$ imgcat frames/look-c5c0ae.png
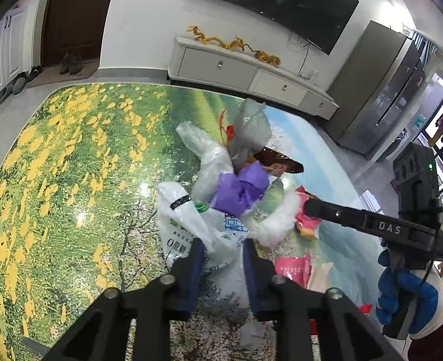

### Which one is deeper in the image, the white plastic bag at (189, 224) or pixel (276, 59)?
Pixel (276, 59).

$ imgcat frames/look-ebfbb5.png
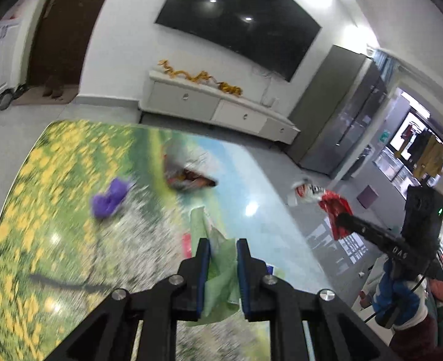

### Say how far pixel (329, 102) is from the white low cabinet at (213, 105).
55.0 in.

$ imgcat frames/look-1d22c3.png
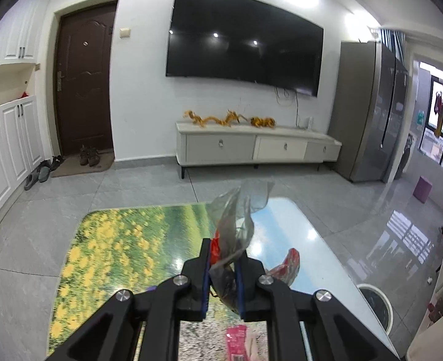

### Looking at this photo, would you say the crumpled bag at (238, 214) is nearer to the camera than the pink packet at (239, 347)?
Yes.

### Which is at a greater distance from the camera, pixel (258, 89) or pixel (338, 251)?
Pixel (258, 89).

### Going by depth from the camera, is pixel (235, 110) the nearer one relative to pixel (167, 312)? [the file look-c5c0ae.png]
No.

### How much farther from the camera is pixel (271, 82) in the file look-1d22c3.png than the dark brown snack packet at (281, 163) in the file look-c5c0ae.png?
52.9 in.

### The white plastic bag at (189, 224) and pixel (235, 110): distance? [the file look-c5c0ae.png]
10.2 in.

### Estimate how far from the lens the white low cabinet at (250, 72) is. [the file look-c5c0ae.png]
51.3 in.

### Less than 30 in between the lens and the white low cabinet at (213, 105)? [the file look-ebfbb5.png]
No.

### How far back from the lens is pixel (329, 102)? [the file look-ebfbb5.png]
72.5 in.

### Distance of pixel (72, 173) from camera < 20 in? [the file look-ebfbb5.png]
Yes.

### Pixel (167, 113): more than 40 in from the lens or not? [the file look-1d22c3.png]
Yes.

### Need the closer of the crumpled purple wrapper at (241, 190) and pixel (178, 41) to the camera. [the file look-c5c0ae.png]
The crumpled purple wrapper at (241, 190).

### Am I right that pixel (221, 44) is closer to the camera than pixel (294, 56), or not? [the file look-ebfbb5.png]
Yes.

